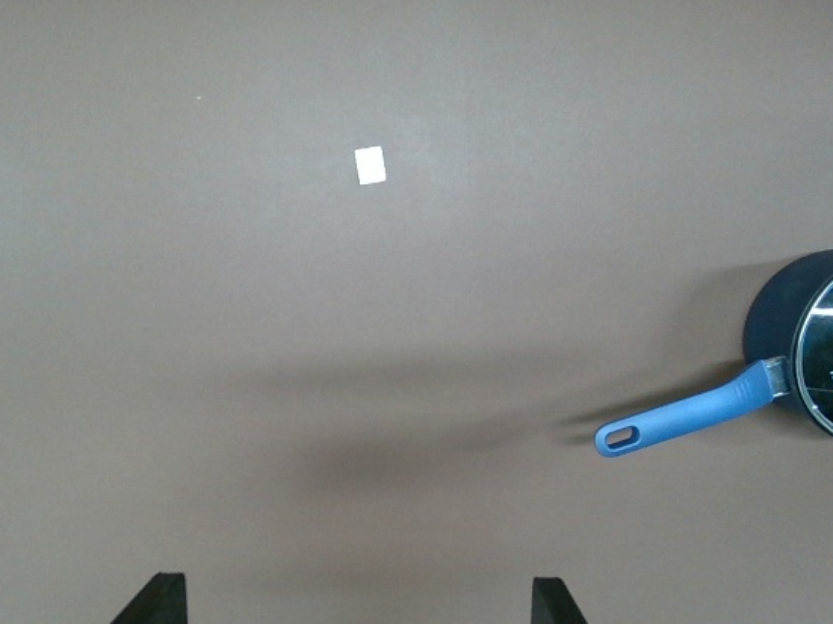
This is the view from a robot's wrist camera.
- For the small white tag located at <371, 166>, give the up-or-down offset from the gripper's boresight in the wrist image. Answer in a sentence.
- Nudge it 0.209 m up.
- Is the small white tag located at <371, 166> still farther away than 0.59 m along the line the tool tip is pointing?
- Nope
